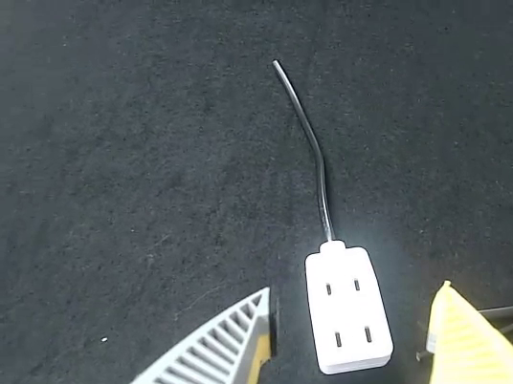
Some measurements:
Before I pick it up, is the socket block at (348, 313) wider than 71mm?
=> Nope
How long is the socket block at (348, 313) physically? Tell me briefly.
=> Estimated 56mm.
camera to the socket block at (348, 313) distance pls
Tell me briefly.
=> Roughly 171mm.
